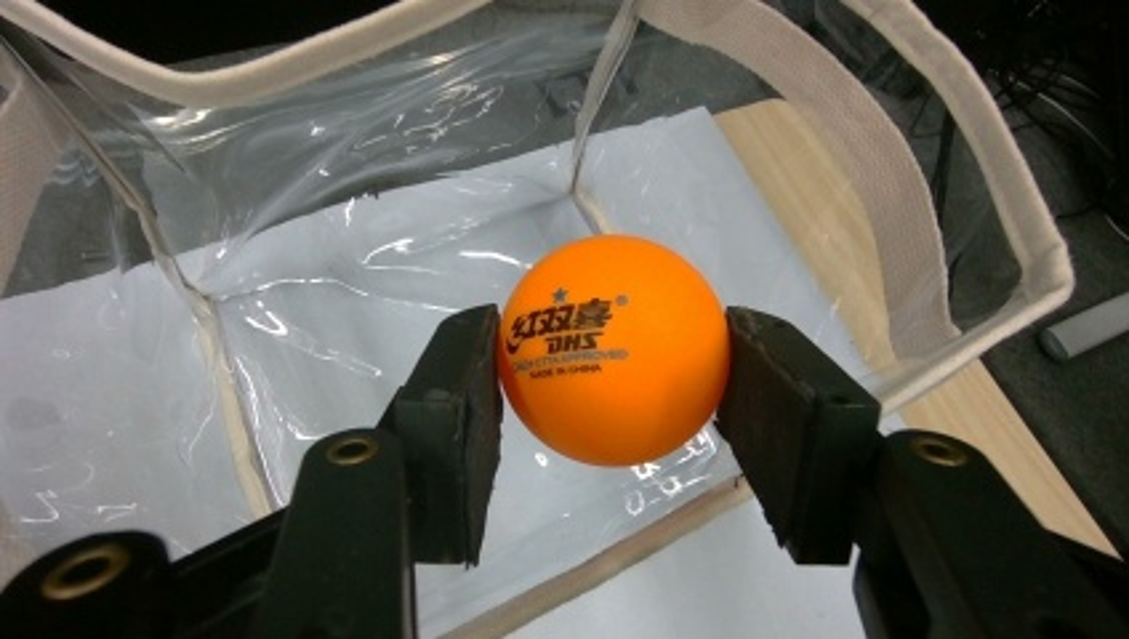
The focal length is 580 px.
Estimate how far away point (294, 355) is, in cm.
31.7
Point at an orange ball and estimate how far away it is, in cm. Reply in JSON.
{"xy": [613, 334], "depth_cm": 6.9}
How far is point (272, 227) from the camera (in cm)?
33.9
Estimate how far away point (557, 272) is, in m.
0.076
